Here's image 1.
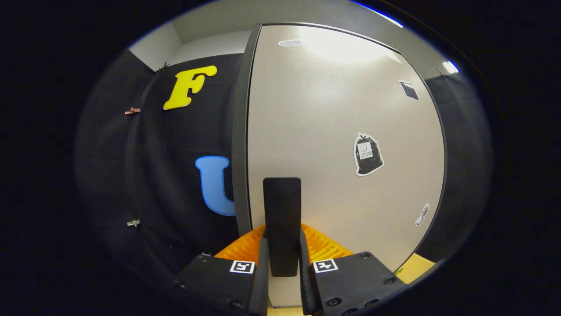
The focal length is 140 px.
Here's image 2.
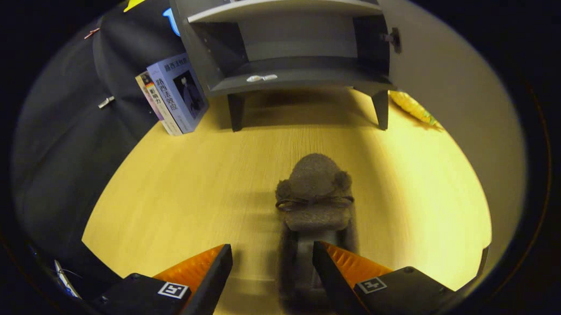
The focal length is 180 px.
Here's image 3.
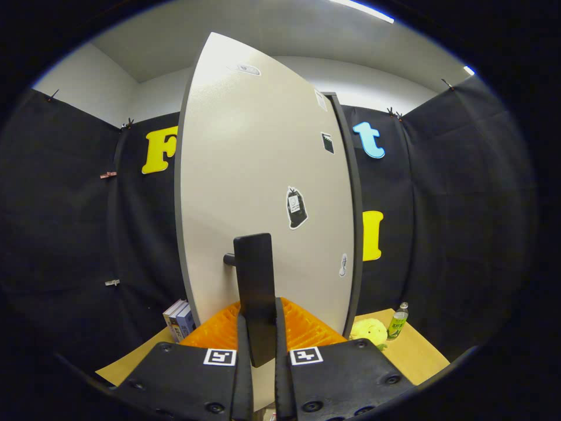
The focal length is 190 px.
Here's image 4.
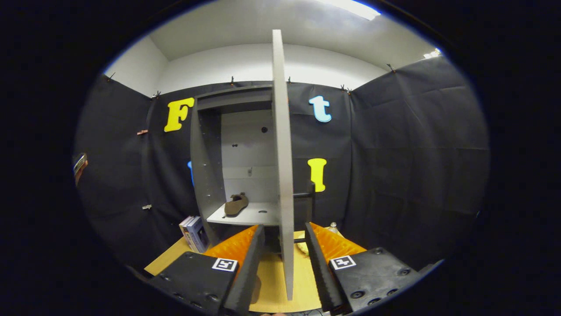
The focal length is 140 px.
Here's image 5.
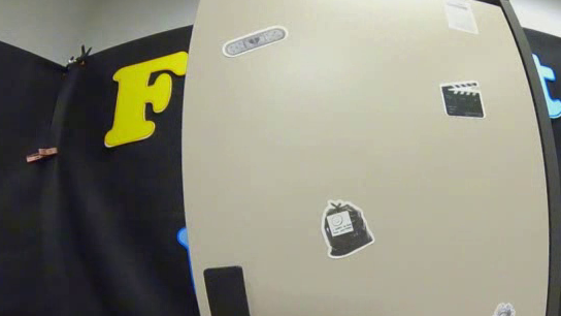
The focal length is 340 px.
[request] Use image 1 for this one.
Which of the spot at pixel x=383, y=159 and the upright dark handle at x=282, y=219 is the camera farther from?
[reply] The spot at pixel x=383, y=159.
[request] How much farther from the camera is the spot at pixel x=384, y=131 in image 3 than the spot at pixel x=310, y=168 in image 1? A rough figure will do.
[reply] 75cm.
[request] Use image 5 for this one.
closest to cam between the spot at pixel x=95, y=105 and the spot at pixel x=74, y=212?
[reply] The spot at pixel x=74, y=212.
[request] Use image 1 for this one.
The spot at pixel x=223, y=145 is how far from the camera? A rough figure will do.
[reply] 56cm.
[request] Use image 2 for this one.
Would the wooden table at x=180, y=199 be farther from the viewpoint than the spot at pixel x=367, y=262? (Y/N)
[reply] Y.
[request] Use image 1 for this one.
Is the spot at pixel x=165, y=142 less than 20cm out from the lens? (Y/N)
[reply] N.
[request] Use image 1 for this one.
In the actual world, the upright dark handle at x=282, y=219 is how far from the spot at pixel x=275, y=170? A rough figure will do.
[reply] 6cm.
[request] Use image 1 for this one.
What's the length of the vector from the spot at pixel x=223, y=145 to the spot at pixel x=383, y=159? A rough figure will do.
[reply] 56cm.
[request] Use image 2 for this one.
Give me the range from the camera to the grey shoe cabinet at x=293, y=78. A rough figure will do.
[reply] 26cm.
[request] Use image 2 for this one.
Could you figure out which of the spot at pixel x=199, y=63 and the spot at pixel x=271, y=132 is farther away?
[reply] The spot at pixel x=271, y=132.
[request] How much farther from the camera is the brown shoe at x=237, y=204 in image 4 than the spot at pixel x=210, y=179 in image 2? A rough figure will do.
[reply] 30cm.
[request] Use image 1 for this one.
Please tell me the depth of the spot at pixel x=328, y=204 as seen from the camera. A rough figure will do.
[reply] 15cm.
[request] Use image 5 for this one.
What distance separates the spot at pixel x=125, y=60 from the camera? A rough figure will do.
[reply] 96cm.
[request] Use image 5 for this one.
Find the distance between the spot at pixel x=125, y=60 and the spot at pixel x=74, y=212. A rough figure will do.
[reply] 53cm.
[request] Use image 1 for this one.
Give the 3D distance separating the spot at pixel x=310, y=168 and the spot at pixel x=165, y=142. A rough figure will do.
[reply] 70cm.
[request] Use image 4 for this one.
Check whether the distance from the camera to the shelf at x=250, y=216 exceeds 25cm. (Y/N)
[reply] Y.
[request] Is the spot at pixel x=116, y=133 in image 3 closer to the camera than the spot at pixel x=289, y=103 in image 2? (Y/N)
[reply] N.
